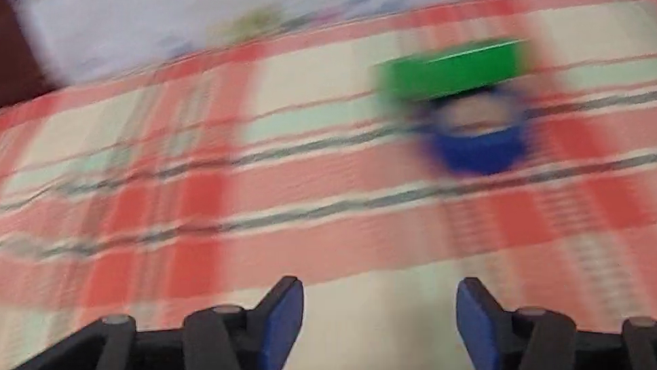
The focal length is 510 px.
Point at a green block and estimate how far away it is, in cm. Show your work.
Location: (451, 69)
Opposite edges: (447, 49), (456, 95)
Apparent size = sqrt((456 - 447)**2 + (95 - 49)**2) = 47 px
True size ~ 2.3 cm
Distance from the camera = focal length * true size / apparent size = 510 * 2.3 / 47 = 25.0 cm
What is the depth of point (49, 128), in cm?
34.1
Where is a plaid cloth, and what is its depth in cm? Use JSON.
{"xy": [132, 209], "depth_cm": 25.3}
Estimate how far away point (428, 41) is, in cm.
33.6
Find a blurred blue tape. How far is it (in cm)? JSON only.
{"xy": [472, 141], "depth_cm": 23.2}
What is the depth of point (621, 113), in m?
0.255
